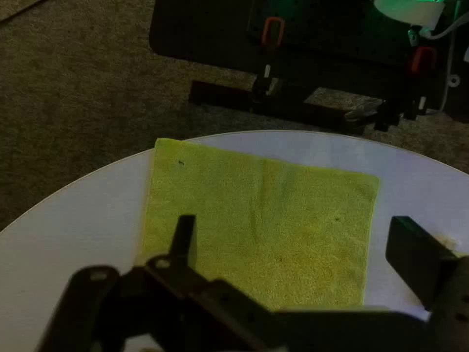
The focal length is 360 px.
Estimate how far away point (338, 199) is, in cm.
56.9
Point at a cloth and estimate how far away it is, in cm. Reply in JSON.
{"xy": [284, 211], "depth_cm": 57.1}
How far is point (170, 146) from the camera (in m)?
0.576
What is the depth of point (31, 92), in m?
1.343
